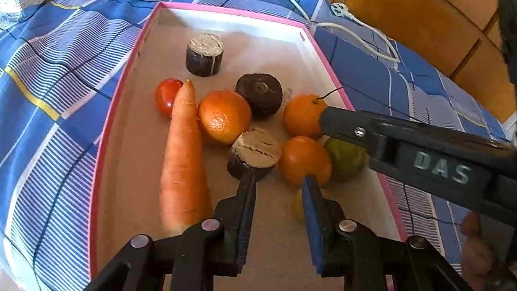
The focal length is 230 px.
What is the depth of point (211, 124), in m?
0.144
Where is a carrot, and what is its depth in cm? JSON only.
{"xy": [184, 192], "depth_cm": 10.8}
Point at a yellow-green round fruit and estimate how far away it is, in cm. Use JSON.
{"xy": [348, 158], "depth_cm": 16.4}
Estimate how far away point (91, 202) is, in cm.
8.3
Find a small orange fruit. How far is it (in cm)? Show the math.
Pixel: (225, 115)
Edges: (206, 95), (241, 133)
Span in the image = √((241 - 206)² + (133 - 95)²) = 52 px
Real span ≈ 3.4 cm
Depth = focal length × real span / span in the image = 230 × 3.4 / 52 = 15.0 cm
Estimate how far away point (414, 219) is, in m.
0.178
